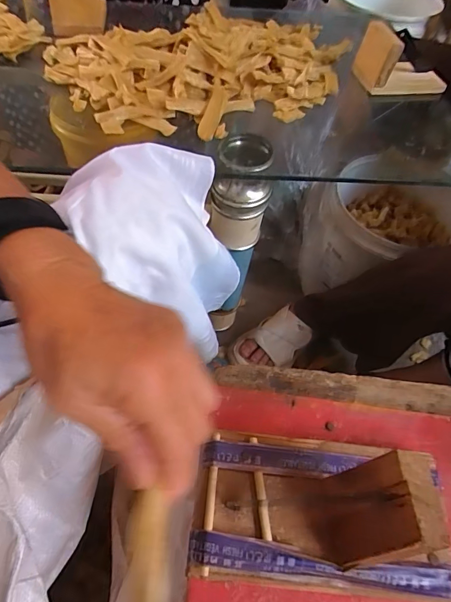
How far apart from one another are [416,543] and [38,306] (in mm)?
213

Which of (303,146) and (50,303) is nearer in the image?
(50,303)

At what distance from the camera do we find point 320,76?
578 millimetres

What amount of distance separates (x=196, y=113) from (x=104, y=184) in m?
0.200

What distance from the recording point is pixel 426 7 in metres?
1.001

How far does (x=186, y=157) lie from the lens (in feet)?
1.317

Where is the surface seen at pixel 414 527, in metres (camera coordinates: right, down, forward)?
(0.088, 0.107, 0.192)

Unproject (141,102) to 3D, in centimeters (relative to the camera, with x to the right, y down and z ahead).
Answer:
(-10.8, -25.1, 48.5)

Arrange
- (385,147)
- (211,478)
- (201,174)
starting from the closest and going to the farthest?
1. (211,478)
2. (201,174)
3. (385,147)

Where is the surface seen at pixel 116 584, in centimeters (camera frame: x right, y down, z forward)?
(-10.6, 27.4, 36.3)

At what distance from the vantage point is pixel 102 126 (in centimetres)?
46.5

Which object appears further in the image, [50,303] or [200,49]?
[200,49]

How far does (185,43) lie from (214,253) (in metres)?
0.315

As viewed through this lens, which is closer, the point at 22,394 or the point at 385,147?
the point at 22,394

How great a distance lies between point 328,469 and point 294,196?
2.032 feet

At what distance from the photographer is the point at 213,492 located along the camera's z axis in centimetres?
24.9

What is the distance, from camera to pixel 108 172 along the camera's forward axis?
367 mm

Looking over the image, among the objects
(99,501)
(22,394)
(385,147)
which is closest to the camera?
(22,394)

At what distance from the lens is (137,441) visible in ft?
0.618

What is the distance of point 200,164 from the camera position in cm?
40.7

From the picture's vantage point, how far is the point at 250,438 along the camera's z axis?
27.1 centimetres

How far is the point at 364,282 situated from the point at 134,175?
17.61 inches

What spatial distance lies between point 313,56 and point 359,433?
0.538 metres
